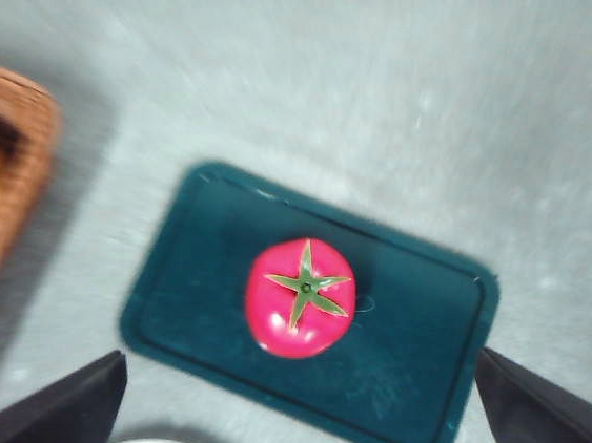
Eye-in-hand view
- If the robot turns its camera a little to the left, does the dark tray at x=389, y=388 move toward the middle of the view?
= no
- If this photo were printed and then turned round through a half circle, which side would the dark tray at x=389, y=388 be on, right or left?
= left
